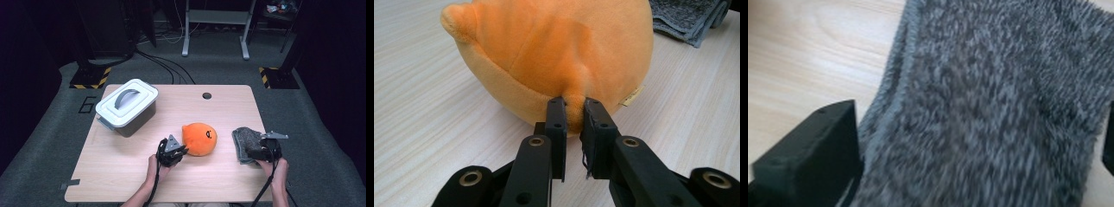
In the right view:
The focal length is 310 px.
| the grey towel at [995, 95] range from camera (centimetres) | 11.3 |
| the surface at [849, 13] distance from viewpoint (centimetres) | 19.4 |
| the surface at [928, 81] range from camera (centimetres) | 14.6 |
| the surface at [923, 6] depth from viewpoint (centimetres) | 16.2 |
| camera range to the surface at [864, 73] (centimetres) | 17.5 |
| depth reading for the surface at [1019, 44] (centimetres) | 12.5 |
